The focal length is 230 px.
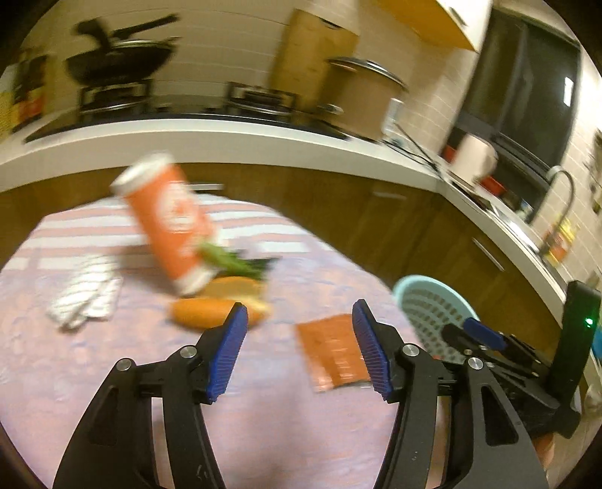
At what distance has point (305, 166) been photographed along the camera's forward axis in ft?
1.276

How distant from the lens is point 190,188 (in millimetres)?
323

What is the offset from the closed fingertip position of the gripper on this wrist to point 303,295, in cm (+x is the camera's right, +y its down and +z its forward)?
(0.3, 1.6, 11.9)

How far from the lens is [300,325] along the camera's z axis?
0.214 metres

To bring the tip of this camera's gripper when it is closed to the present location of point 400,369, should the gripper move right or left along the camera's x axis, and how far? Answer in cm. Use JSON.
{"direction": "right", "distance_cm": 3.5}

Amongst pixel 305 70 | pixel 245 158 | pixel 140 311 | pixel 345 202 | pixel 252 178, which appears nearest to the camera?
pixel 140 311

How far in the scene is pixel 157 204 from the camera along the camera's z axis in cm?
15.0

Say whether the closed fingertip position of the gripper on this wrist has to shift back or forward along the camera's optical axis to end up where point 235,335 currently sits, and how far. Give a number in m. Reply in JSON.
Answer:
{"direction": "back", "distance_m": 0.033}

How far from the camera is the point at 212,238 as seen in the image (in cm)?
20.4

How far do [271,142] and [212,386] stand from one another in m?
0.340

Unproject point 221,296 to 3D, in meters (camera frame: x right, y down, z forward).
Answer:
(-0.071, 0.042, 0.194)

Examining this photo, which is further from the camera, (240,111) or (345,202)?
(345,202)

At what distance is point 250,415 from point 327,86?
2.429ft

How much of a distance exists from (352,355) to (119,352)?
0.209m

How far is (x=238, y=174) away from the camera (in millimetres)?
356

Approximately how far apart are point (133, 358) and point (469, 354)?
0.897 feet

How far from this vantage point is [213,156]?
303 mm

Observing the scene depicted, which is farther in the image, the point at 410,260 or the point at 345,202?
the point at 410,260

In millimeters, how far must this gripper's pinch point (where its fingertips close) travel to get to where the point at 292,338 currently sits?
90

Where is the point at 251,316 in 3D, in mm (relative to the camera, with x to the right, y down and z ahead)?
(-43, 59, 195)

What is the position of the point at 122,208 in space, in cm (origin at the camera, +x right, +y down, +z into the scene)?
(-24.5, -5.7, 24.5)

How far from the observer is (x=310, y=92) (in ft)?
2.479

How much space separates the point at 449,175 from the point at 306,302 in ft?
3.280

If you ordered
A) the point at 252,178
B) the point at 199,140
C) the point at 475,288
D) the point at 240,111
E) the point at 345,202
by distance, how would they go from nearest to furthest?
the point at 199,140, the point at 252,178, the point at 240,111, the point at 345,202, the point at 475,288

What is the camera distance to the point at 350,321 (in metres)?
0.227

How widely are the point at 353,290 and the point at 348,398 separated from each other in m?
0.140

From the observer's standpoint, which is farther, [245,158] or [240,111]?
[240,111]
